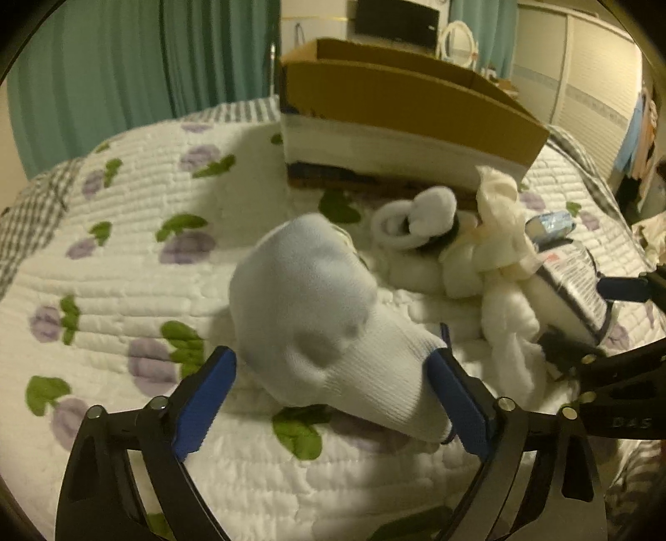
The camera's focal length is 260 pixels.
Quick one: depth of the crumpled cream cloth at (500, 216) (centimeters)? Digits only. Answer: 12.0
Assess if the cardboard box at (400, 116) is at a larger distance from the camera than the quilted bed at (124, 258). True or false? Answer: false
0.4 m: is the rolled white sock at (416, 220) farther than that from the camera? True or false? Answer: false
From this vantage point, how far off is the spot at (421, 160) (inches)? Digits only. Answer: 6.8
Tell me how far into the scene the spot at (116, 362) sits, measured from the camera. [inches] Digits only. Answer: 4.9
